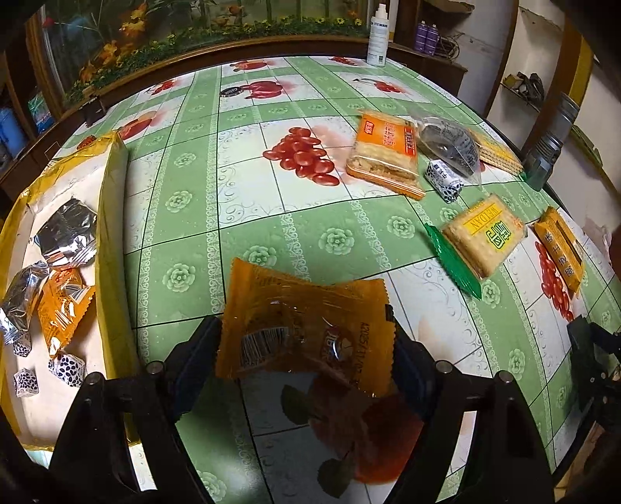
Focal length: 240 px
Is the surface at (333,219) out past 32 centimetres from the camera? No
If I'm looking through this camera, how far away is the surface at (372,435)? 8.7 centimetres
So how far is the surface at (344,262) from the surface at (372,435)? 9.8 centimetres
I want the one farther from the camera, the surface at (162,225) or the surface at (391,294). The surface at (162,225)
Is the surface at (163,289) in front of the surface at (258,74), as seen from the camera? Yes
